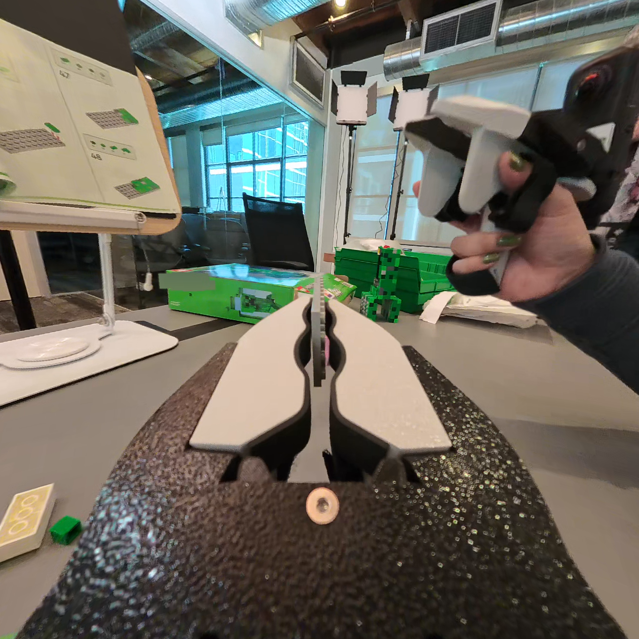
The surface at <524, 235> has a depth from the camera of 20.6 cm.
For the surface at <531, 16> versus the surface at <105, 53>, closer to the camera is the surface at <105, 53>.
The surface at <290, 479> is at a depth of 18.5 cm.
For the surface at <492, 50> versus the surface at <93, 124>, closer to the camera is the surface at <93, 124>.
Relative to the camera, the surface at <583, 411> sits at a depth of 28.9 cm.
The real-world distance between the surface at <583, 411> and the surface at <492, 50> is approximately 391.5 cm.
